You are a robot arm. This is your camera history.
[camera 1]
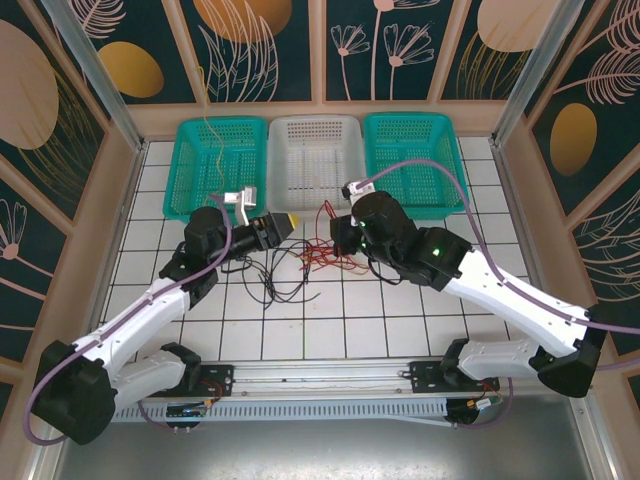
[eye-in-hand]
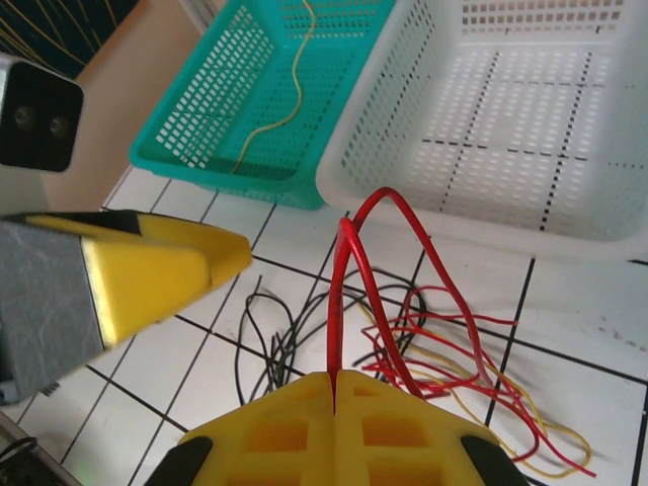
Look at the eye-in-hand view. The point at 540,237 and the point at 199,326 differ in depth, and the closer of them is the point at 540,237.
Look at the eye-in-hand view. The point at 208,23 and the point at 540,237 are thirty inches apart.
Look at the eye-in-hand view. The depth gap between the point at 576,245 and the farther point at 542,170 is five inches.
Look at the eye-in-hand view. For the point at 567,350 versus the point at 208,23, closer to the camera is the point at 567,350.
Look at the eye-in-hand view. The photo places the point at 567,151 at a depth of sixteen inches.
